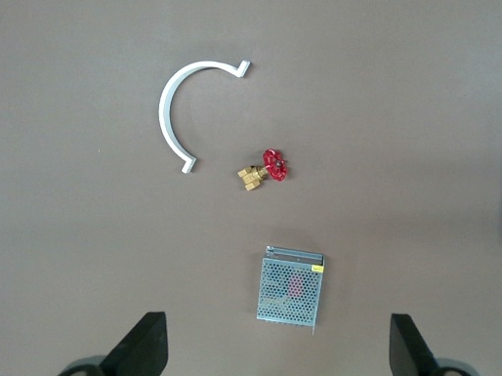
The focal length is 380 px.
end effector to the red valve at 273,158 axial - 42 centimetres.
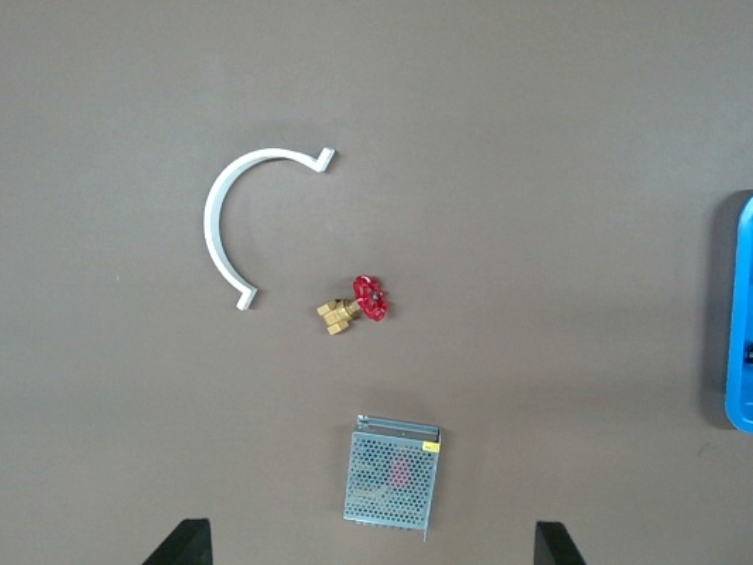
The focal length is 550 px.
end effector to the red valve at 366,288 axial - 42 centimetres.
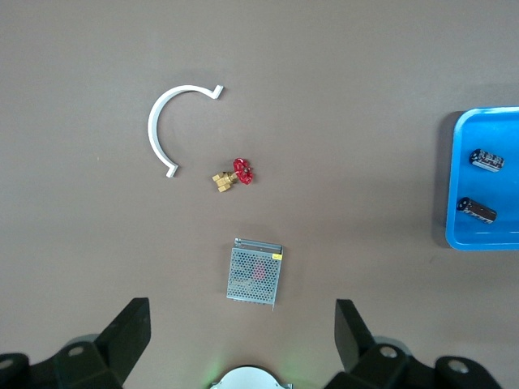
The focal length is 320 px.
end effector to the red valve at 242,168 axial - 42 centimetres.
